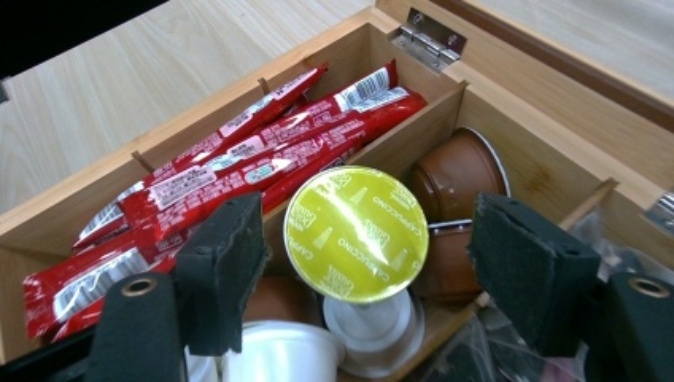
Where in 3D space is the yellow-lidded coffee capsule, relative to the camera? Use the camera axes x right, y down, z forward and give the answer in cm.
Answer:
(0.7, 1.3, 12.6)
